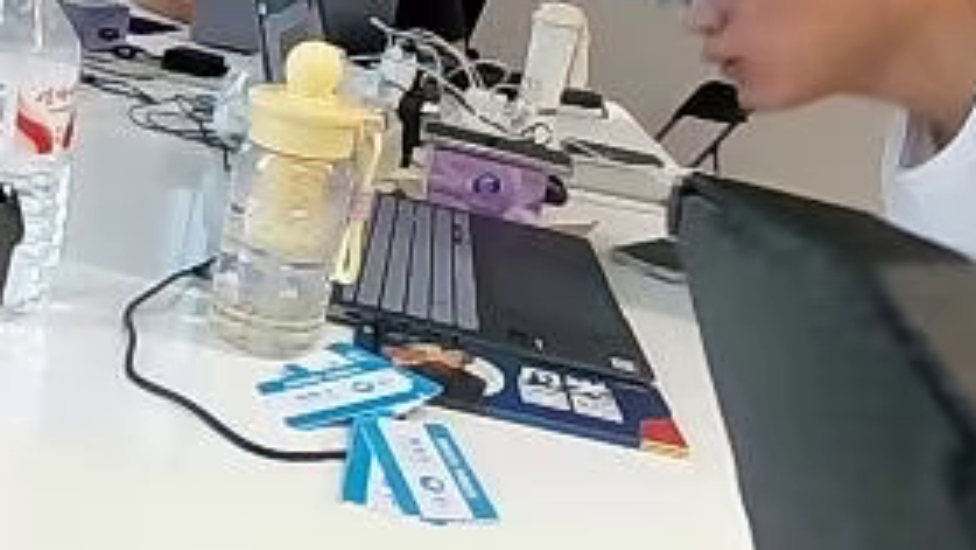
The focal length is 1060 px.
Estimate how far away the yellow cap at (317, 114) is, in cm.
64.7
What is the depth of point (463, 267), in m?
0.884
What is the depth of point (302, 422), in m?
0.585
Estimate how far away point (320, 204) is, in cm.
65.1
